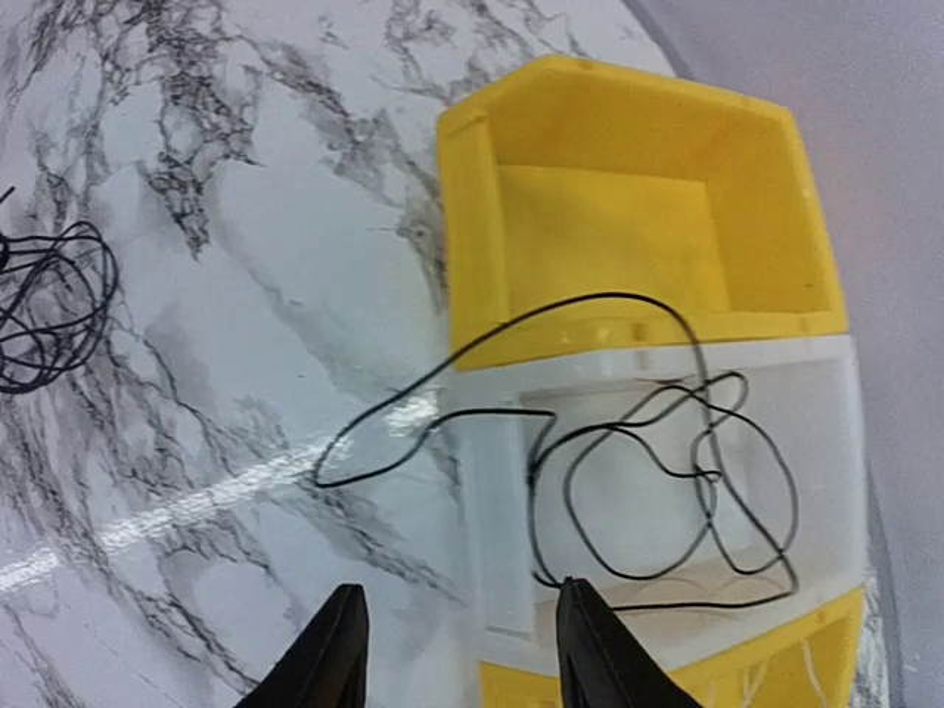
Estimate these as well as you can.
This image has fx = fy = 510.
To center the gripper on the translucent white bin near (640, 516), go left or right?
right

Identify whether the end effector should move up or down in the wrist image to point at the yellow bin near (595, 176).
up

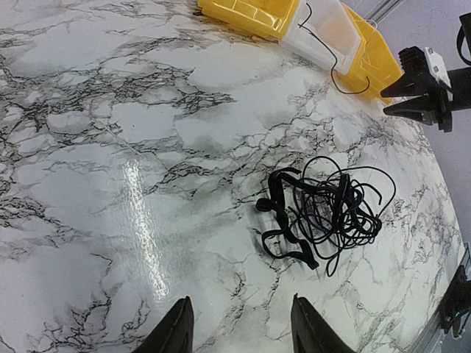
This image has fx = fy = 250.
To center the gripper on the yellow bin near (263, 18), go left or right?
right

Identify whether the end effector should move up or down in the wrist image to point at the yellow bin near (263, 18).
up

